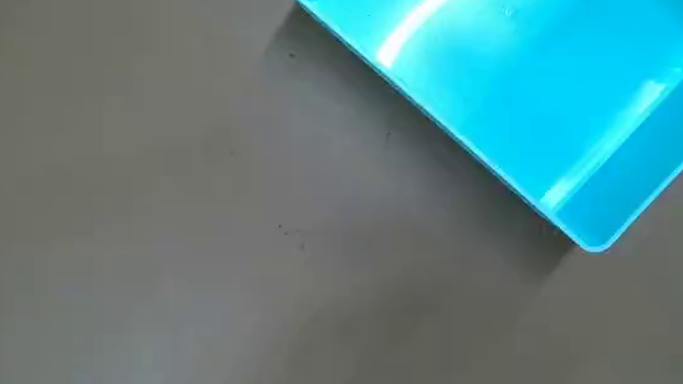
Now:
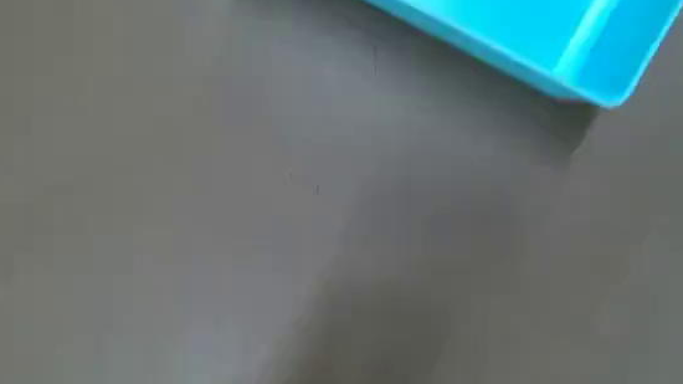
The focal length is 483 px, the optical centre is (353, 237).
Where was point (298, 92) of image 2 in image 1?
[304, 154]
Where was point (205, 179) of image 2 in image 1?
[192, 211]
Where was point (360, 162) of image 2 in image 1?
[346, 234]
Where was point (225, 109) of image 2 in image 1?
[229, 151]
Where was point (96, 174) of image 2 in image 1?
[86, 178]
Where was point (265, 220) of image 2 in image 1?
[240, 265]
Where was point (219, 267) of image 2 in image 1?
[183, 298]
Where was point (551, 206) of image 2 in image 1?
[515, 321]
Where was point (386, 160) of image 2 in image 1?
[371, 239]
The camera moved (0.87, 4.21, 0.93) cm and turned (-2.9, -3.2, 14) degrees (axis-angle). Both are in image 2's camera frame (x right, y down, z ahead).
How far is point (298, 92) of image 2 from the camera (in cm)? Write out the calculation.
Match in image 1: (304, 154)
Lens distortion: small
With the camera's turn undone = (304, 154) rotated by (2.9, 3.2, -14) degrees = (309, 140)
Disparity in y = 140 − 92 = 48 px
Pixels from centre = 140 − 237 = -97 px
Depth = (focal length × move down − pixels from centre × move ahead) ÷ disparity = (483 × 4.21 − (-97) × 0.93) ÷ 48 = (2033.43 − (-90.21)) ÷ 48 = 2123.64 ÷ 48 = 44.2 cm
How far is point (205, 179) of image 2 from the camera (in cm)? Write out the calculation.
Match in image 1: (192, 211)
Lens distortion: small
With the camera's turn undone = (192, 211) rotated by (2.9, 3.2, -14) degrees = (217, 223)
Disparity in y = 223 − 179 = 44 px
Pixels from centre = 223 − 237 = -14 px
Depth = (focal length × move down − pixels from centre × move ahead) ÷ disparity = (483 × 4.21 − (-14) × 0.93) ÷ 44 = (2033.43 − (-13.02)) ÷ 44 = 2046.45 ÷ 44 = 46.5 cm
